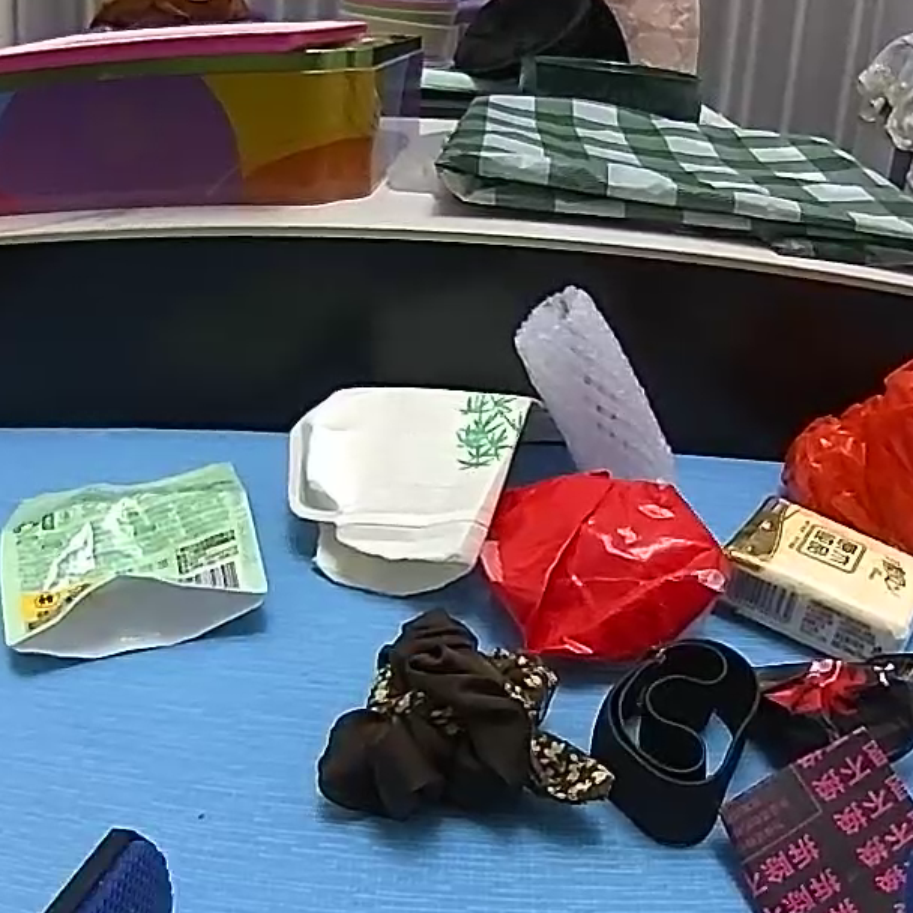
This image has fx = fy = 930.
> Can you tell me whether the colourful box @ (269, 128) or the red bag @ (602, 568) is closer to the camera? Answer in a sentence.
Between the colourful box @ (269, 128) and the red bag @ (602, 568), the one more in the foreground is the red bag.
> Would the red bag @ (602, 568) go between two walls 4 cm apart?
no
